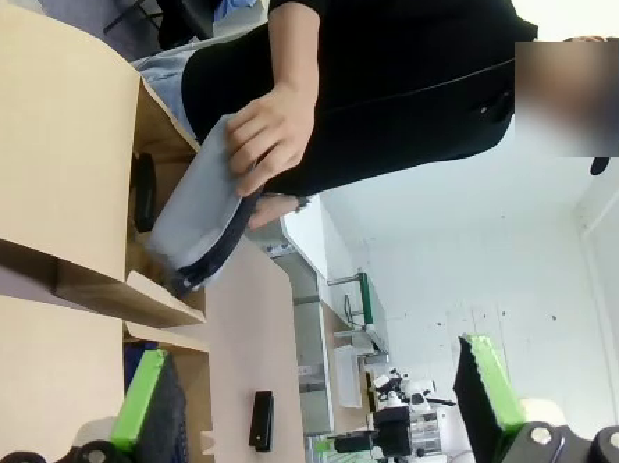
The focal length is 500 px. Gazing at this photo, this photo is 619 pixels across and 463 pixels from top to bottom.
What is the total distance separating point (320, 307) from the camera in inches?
87.48

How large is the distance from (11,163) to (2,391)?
0.590 feet

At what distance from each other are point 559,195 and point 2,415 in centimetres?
416.1

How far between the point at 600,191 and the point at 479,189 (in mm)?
1025

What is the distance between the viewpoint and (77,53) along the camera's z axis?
0.436 m

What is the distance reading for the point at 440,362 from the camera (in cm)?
373.1

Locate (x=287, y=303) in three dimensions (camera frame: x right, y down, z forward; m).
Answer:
(-0.056, 0.183, 1.268)

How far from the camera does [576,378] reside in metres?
3.338

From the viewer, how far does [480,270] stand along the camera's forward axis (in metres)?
3.966

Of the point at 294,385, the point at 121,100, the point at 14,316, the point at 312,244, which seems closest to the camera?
the point at 14,316

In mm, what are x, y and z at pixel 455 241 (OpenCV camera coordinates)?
(1231, 86, 4139)

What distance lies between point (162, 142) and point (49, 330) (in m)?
0.345

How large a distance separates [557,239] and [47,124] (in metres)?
4.175

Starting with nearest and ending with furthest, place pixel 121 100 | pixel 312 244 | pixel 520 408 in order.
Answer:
pixel 520 408 < pixel 121 100 < pixel 312 244

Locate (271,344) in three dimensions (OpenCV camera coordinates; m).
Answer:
(-0.083, 0.249, 1.095)

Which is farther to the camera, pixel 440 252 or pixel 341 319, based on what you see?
pixel 440 252

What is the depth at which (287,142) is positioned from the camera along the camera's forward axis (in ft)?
1.754

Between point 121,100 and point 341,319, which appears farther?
point 341,319

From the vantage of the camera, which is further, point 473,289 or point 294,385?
point 473,289

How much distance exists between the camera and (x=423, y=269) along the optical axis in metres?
4.123

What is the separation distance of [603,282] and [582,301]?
0.734ft

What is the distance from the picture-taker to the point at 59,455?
0.320 metres

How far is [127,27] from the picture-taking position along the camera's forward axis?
2042mm
